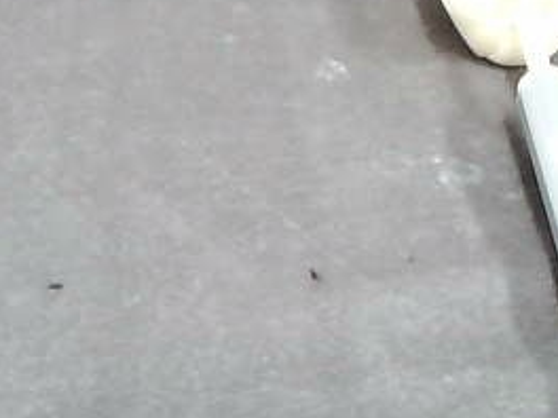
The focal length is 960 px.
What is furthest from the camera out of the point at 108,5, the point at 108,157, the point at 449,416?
the point at 108,5

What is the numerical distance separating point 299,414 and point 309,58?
6.74 inches

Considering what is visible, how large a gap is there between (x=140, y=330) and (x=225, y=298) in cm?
2.5

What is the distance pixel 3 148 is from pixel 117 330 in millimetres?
96

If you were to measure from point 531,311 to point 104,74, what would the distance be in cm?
18.0

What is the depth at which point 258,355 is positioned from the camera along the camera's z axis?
0.812 ft

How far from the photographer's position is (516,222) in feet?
0.951

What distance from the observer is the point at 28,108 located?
339mm

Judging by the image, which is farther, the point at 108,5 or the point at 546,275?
the point at 108,5

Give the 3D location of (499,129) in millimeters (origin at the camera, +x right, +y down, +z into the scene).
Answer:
(75, -27, 329)

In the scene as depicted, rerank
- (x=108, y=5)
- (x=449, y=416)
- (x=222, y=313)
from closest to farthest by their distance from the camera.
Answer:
(x=449, y=416)
(x=222, y=313)
(x=108, y=5)

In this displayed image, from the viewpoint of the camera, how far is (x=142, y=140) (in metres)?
0.324

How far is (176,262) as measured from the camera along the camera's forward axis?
0.276 meters

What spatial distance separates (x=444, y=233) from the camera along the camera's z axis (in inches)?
11.27

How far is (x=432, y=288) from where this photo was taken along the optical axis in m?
0.268

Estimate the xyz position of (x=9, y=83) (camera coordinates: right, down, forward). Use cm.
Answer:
(-9.7, -4.5, 35.1)

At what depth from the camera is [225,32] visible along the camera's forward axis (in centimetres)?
38.2

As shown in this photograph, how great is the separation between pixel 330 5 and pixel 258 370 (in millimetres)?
201

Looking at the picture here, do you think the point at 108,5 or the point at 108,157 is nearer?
the point at 108,157

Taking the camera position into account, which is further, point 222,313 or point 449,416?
point 222,313

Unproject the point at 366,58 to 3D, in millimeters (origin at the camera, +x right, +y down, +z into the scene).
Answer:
(33, -56, 366)

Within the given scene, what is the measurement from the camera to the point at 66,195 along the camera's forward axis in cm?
30.0

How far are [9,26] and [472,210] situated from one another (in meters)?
0.201
